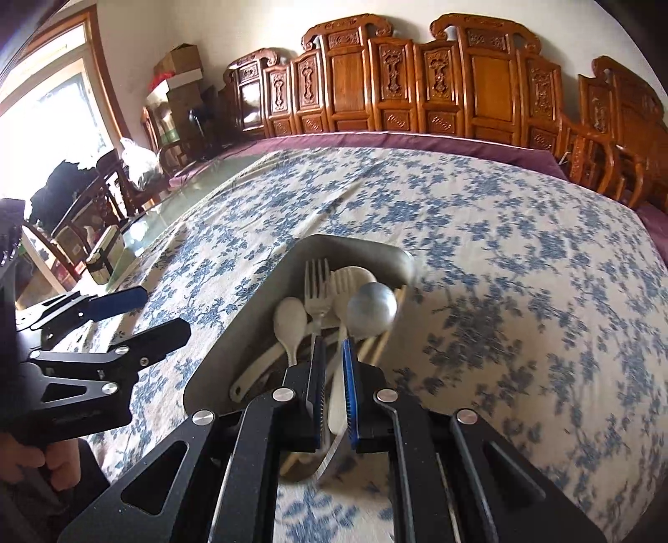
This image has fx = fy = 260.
Jaw opening for the metal spoon at <372, 311>? A rough figure will do.

I'd put it at 2in.

If you measured straight from the metal fork at <316, 284> to the metal spoon at <372, 311> with a ruler, what would you get? A rough figure will do.

About 3in apart.

Between the metal fork at <316, 284> and the steel tray at <251, 326>, which is nearer the lens?

Should be the steel tray.

